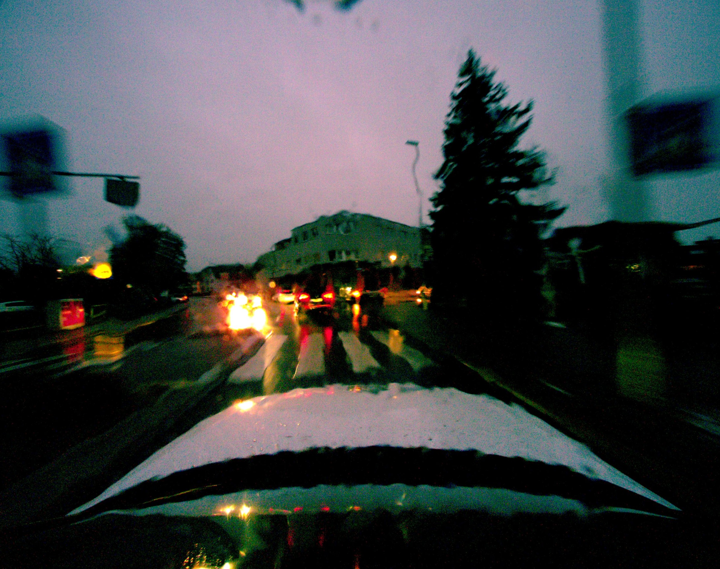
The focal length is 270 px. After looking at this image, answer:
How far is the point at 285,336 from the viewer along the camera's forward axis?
27.0 feet

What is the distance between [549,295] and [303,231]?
116 feet

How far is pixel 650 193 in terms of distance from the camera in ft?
10.1

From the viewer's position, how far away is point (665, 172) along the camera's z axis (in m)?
3.04

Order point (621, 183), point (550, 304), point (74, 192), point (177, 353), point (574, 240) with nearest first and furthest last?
point (621, 183)
point (74, 192)
point (177, 353)
point (550, 304)
point (574, 240)

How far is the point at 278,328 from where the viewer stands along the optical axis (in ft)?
31.4

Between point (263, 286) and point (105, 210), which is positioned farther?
point (263, 286)

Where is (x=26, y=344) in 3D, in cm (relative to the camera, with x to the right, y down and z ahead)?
(-1168, 210, 930)

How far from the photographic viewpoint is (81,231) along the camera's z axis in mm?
3381

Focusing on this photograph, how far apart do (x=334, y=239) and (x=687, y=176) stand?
32.6 meters

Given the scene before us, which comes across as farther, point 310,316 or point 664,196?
point 310,316

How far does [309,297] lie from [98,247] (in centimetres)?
1002

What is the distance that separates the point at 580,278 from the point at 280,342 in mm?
32983

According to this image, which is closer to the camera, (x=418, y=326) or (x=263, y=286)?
(x=418, y=326)

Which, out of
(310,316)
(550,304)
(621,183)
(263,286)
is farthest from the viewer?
(263,286)

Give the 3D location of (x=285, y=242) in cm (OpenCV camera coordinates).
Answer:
(-1440, -717, 4854)

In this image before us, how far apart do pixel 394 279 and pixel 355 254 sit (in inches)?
239

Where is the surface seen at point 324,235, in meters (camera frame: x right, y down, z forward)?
(-5.28, -6.04, 34.88)

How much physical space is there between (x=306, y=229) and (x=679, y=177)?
125 feet

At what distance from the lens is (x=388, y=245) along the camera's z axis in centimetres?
3962

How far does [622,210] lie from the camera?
9.86ft

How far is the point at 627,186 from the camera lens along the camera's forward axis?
300cm

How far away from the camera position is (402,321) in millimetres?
10177
